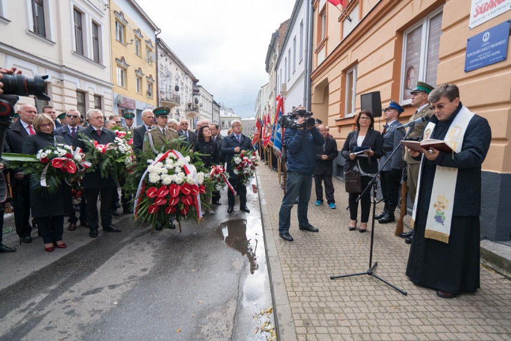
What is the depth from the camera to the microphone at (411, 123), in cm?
314.3
